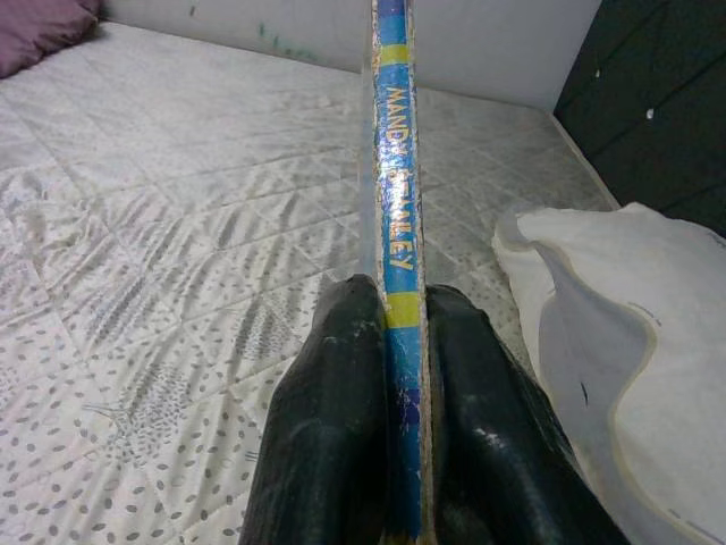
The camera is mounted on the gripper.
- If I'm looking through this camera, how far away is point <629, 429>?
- 38.1 cm
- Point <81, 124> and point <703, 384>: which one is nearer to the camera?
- point <703, 384>
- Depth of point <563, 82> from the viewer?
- 125.5 cm
